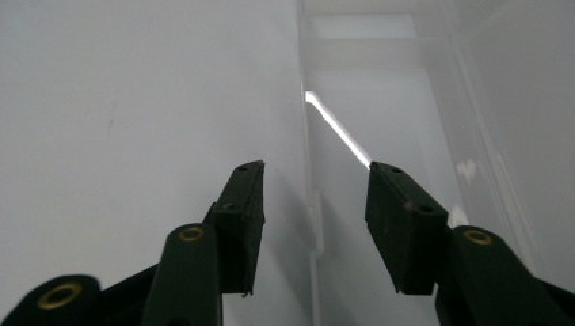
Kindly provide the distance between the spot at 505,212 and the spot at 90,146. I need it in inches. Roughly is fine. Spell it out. Eight inches
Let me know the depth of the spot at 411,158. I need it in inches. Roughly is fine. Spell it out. Five inches
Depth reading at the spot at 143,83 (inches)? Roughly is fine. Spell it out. Six inches
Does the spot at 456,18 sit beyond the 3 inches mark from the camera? Yes
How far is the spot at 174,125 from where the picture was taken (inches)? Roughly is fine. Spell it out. Six inches
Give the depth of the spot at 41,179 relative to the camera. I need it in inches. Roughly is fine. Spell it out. Five inches
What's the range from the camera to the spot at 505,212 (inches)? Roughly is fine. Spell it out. Five inches
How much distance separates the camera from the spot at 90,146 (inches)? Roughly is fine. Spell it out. Six inches
